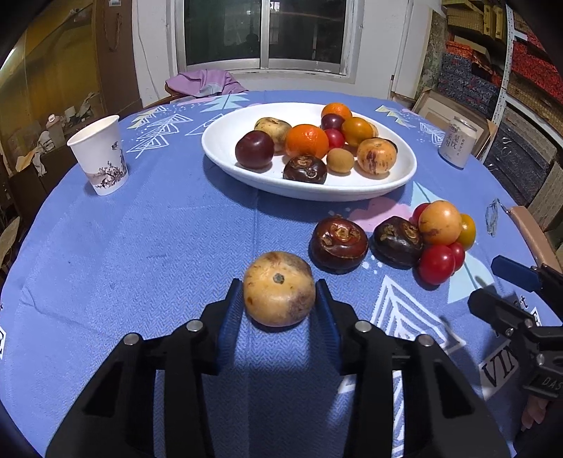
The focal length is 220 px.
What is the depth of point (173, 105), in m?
0.434
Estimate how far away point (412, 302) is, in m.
0.132
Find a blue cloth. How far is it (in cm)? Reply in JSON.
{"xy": [139, 258], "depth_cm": 14.7}
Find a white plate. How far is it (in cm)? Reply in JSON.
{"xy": [220, 138], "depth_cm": 24.3}
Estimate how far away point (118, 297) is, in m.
0.122
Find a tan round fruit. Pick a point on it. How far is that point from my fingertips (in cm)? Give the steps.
Where the fingertips would meet: at (277, 289), depth ≈ 13.1 cm
Tan round fruit: at (278, 283), depth ≈ 11.0 cm
Ahead = object depth - fingertip depth = 11.0 - 13.1 = -2.1 cm
Right of the fingertips ≈ 0.0 cm
Down from the fingertips ≈ -0.8 cm
Total distance = √(ahead² + right² + down²) = √((-2.1)² + 0.0² + (-0.8)²) = 2.2 cm
